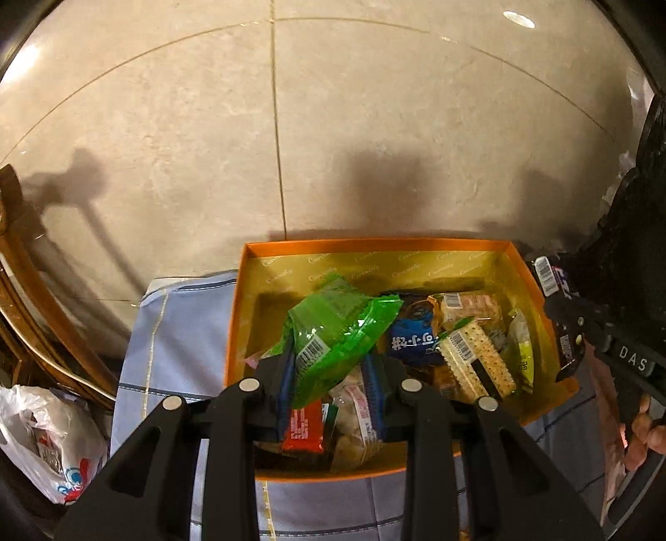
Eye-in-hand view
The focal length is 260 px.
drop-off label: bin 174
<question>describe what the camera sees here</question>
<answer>A black gripper is over an open orange box of packaged snacks on a blue-grey cloth, with a beige tiled surface behind it and a hand at the right edge.</answer>
<question>Please tell me the depth of the blue wrapper at pixel (412, 341) as seen from the camera. Roughly is fine.</question>
<answer>27 centimeters</answer>
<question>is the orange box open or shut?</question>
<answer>open</answer>
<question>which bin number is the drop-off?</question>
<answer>bin 174</answer>
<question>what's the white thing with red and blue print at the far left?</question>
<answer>a plastic bag</answer>
